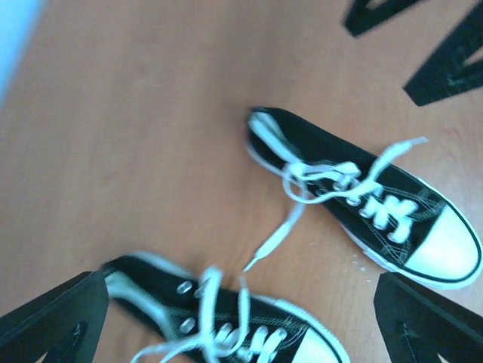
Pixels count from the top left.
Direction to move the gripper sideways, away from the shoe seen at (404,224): left.
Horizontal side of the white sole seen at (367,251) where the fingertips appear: left
